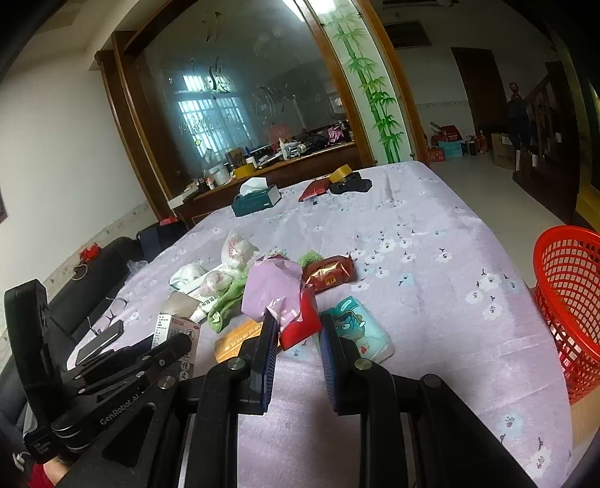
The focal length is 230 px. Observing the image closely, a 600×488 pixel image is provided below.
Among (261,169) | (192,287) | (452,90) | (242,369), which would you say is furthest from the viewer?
(452,90)

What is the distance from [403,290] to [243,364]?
199 mm

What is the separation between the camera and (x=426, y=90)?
2.764 m

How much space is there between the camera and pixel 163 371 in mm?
141

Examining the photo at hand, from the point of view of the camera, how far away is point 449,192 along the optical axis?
1.226 feet

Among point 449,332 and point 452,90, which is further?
point 452,90

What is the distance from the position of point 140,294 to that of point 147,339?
43.3 centimetres

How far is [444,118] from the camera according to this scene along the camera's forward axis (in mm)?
2911

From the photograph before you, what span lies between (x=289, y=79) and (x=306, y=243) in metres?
0.968

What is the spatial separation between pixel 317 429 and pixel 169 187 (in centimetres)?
161.4

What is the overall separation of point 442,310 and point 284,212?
490 mm

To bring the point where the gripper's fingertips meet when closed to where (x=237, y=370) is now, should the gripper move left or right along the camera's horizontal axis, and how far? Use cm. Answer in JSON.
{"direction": "left", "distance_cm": 2.2}

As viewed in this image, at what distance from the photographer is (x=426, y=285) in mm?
216

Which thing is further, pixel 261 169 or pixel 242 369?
pixel 261 169

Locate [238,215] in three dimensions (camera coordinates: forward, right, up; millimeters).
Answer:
(746, -191, 147)

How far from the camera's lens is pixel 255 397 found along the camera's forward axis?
6.8 centimetres

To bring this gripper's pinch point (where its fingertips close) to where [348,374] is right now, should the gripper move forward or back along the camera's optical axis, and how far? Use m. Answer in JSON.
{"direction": "back", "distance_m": 0.053}

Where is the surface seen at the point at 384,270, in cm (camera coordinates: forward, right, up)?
(26.5, 10.8, -1.4)

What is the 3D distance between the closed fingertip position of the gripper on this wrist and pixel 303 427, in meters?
0.090

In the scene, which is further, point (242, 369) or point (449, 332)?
point (449, 332)

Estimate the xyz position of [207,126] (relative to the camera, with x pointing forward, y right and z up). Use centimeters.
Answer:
(118.1, -54.4, 82.3)

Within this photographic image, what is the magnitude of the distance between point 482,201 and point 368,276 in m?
2.296

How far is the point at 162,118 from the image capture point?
121.8cm

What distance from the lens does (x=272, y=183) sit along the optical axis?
1041 millimetres

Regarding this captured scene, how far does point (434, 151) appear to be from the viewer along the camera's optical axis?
302.3 cm

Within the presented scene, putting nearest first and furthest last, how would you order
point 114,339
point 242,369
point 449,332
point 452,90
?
point 242,369
point 449,332
point 114,339
point 452,90

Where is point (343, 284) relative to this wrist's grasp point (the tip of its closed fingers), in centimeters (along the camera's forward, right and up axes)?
(14.5, 5.6, 0.7)
